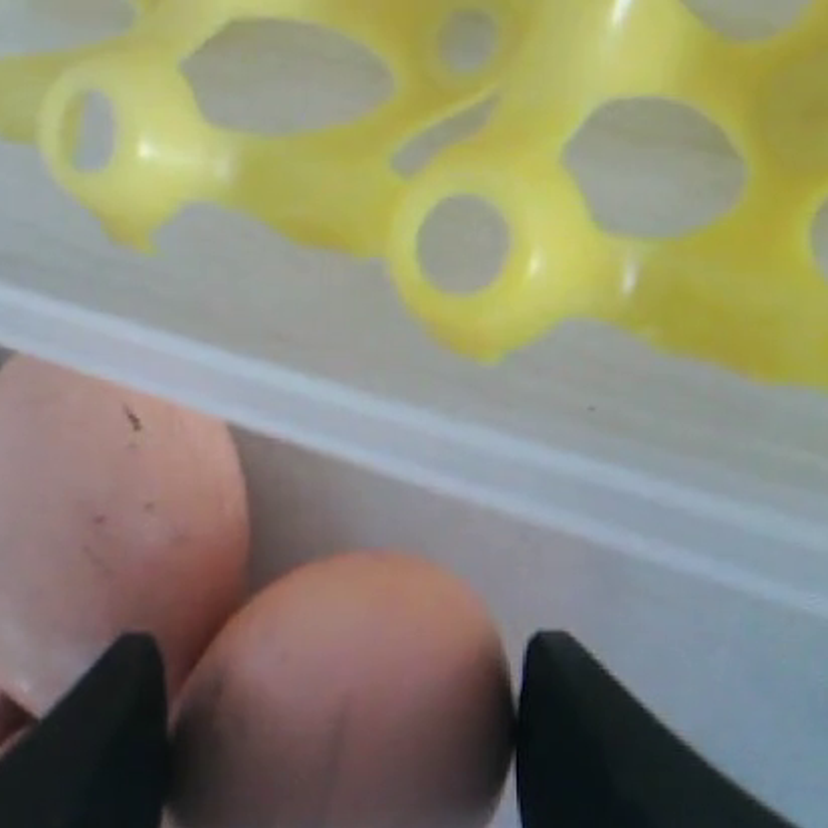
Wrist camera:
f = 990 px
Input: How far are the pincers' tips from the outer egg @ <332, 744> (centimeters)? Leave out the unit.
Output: 1.2
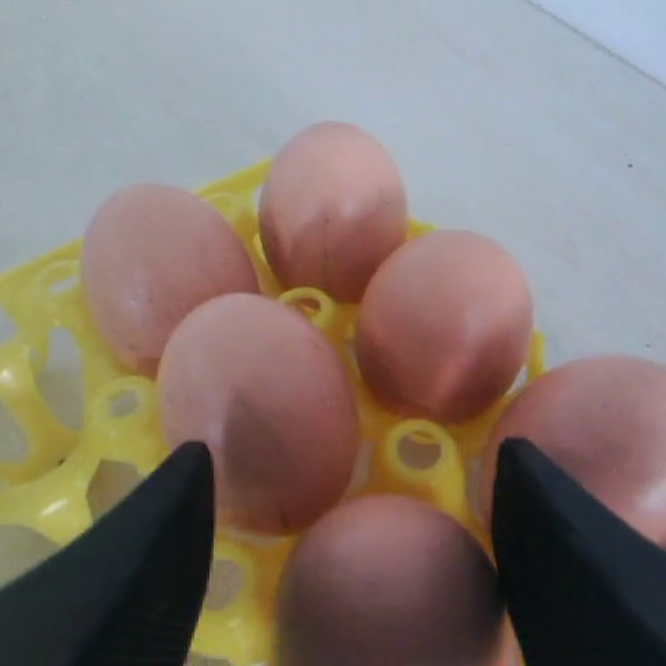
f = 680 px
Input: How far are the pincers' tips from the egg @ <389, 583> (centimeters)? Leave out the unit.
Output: 1.9
